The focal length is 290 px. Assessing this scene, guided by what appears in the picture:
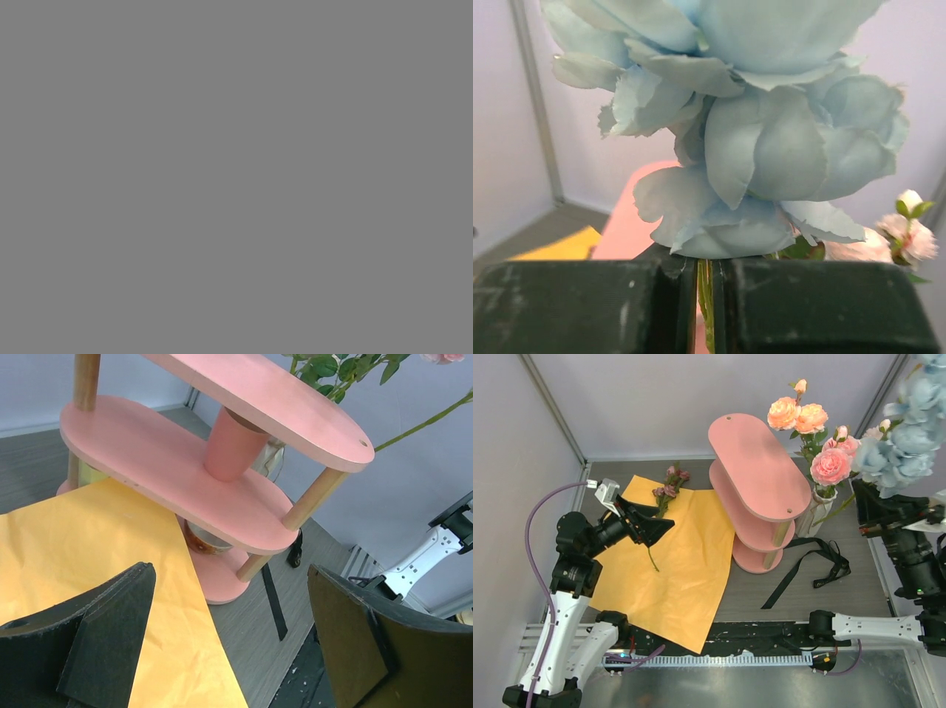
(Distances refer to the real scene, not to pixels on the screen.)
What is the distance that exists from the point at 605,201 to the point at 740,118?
1095 millimetres

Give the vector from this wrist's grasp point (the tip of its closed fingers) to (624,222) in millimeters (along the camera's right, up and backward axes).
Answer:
(-125, -50, -277)

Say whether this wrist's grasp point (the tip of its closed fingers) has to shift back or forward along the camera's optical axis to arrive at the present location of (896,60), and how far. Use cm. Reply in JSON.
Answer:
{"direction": "forward", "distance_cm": 44.5}

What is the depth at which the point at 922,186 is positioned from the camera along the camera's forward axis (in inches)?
26.52

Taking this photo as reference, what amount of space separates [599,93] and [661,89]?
0.919 metres

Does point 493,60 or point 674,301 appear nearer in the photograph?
point 674,301

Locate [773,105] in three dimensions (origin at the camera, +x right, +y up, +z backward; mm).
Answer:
(16, 18, -73)

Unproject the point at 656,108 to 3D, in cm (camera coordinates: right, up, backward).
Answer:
(-1.4, 1.8, -7.6)

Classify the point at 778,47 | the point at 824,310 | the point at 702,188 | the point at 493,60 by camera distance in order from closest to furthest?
the point at 824,310, the point at 778,47, the point at 702,188, the point at 493,60

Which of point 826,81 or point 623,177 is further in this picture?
point 623,177

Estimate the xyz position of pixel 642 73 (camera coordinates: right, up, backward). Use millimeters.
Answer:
(-18, 27, -76)

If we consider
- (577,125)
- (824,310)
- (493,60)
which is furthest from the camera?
(577,125)

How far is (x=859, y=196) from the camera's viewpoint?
0.739 meters

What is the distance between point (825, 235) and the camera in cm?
9.4

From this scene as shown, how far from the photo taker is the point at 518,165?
0.965m

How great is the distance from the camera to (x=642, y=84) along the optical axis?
7.6 cm

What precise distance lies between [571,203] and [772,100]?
1158 millimetres

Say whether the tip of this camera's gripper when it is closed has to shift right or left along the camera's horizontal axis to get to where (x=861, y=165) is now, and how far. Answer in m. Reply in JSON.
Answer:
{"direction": "right", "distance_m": 0.043}

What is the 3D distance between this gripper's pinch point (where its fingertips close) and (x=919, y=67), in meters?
0.656

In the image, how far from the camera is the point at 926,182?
0.667 meters

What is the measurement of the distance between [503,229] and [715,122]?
3.746 feet

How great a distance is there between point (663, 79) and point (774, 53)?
0.092ft

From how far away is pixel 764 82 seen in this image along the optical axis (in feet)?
0.223

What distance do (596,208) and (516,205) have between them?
0.860 ft

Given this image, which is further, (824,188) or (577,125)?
(577,125)

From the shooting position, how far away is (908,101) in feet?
2.015

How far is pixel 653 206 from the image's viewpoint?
90 mm
